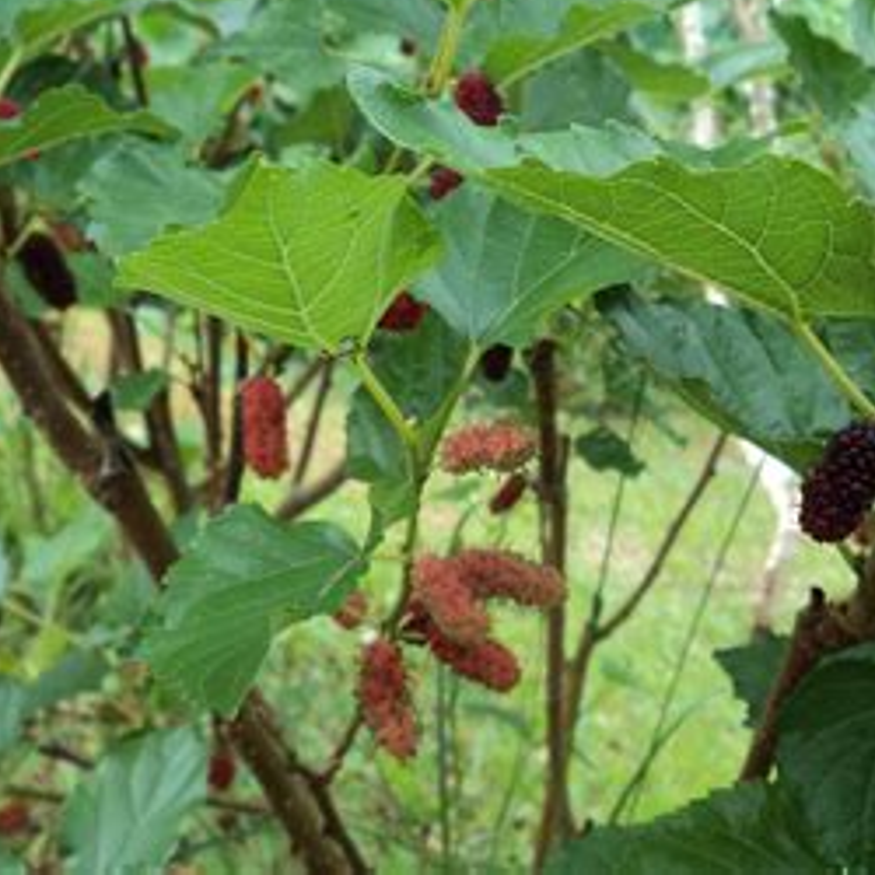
Prompt: What distance is the dark red ripe mulberry @ [845, 484] from the camera at?
A. 0.53 m
B. 0.31 m
Response: A

Prompt: Report the depth value at the brown branch @ [558, 621].
A. 0.85 m
B. 0.41 m
C. 1.75 m
D. 0.20 m
Response: A

Prompt: Hey, which is nearer the camera, the cluster of mulberry berries @ [467, 610] or the large green leaf @ [666, 201]?
A. the large green leaf
B. the cluster of mulberry berries
Response: A

Prompt: How far does the cluster of mulberry berries @ [467, 610] sit from the dark red ripe mulberry @ [845, 484]?
A. 0.11 m
B. 0.17 m
C. 0.26 m
D. 0.07 m
Response: A

Prompt: Before I do anything, I need to know how wide the cluster of mulberry berries @ [467, 610] is.
A. 0.04 m
B. 0.09 m
C. 0.02 m
D. 0.06 m
Response: A

